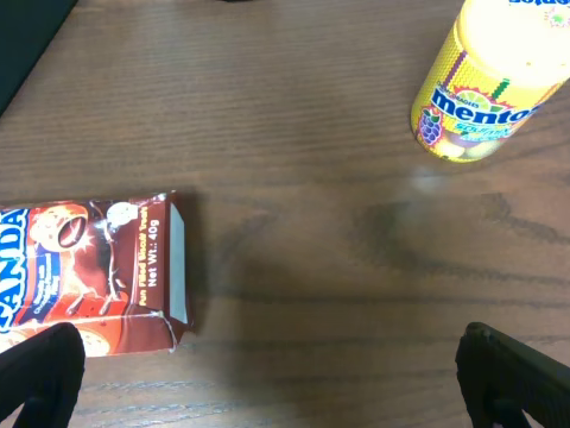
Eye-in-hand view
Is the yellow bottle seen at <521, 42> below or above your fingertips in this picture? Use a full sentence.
In the picture, the yellow bottle seen at <521, 42> is above the fingertips.
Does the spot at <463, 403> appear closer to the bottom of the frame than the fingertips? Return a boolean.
True.
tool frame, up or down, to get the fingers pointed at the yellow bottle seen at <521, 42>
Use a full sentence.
In gripper coordinates, the vertical direction toward the yellow bottle seen at <521, 42> is up.
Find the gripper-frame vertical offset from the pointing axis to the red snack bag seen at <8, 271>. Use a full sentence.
For the arm to point straight at the red snack bag seen at <8, 271>, its up/down shift in the gripper frame is 2.0 centimeters down.
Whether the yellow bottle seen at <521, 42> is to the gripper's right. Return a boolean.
true
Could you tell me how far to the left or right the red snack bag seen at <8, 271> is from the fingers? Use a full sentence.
Relative to the jaws, the side-to-side position of the red snack bag seen at <8, 271> is 11.2 centimeters to the left.
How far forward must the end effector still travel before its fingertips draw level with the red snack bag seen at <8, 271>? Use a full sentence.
The axial distance from the jaws to the red snack bag seen at <8, 271> is 6.6 centimeters.
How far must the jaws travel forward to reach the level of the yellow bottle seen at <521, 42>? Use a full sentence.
Projected onto the approach axis, the distance from the fingertips to the yellow bottle seen at <521, 42> comes to 9.8 centimeters.
